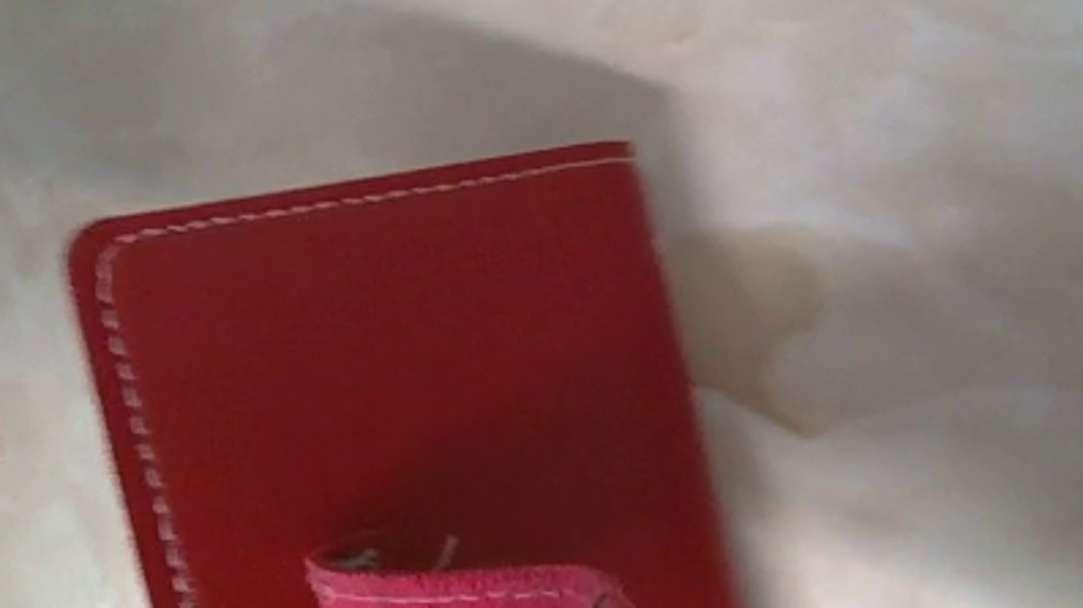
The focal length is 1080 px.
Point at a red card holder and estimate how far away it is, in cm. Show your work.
Position in the image: (432, 353)
Edges: (140, 553), (697, 422)
Apparent size = √((697 − 140)² + (553 − 422)²) = 572 px
Physical size ≈ 7.4 cm
Distance from the camera = focal length × physical size / apparent size = 1080 × 7.4 / 572 = 14.0 cm
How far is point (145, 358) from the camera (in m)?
0.116
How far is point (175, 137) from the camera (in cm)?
18.9
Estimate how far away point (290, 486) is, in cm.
12.1
